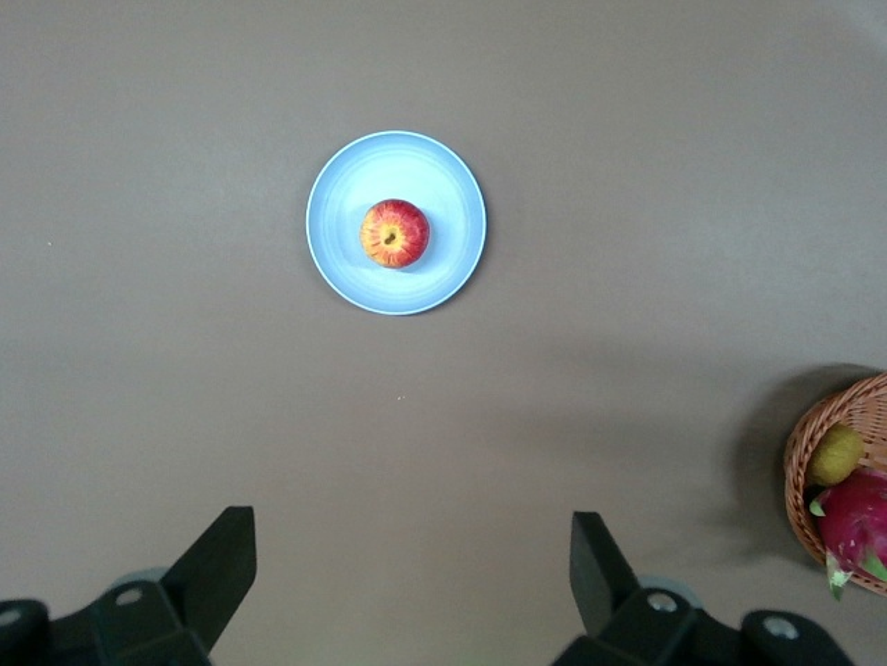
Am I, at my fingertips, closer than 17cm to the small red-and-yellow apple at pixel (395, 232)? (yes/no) no
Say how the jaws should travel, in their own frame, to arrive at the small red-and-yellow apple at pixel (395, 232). left 4.4cm, then up 13.7cm, then forward 40.0cm
